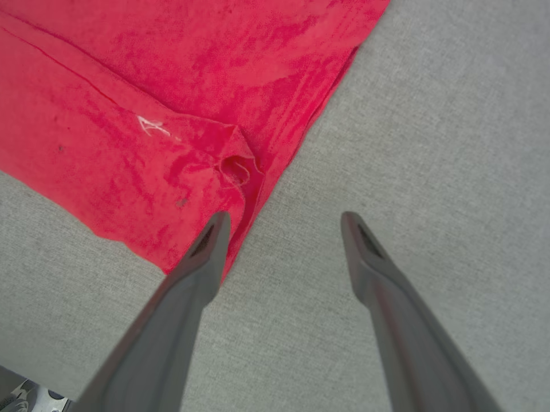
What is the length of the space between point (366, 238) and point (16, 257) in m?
0.212

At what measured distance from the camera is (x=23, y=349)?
0.189 metres

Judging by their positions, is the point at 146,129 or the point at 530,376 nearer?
the point at 146,129

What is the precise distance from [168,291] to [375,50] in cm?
17.6

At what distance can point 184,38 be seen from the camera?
160 mm

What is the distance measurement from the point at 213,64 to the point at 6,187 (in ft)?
0.479

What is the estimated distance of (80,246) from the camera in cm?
17.2

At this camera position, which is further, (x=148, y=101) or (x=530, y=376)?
(x=530, y=376)

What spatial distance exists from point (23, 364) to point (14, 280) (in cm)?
6.7

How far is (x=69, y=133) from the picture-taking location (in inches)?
6.38

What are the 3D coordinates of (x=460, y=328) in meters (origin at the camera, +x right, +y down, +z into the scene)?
(0.127, 0.084, 0.185)

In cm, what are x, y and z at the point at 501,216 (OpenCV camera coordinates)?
(15.1, 0.7, 17.9)

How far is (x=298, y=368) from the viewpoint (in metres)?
0.186

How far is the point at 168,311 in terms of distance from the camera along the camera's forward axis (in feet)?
0.221

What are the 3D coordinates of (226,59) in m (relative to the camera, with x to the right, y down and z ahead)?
(-0.028, -0.085, 0.161)

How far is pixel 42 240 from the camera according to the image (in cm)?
17.2

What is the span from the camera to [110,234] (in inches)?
6.63

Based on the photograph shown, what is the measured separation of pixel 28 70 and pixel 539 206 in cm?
33.5

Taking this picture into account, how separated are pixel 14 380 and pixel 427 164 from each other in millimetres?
544

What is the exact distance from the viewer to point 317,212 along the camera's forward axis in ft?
0.564
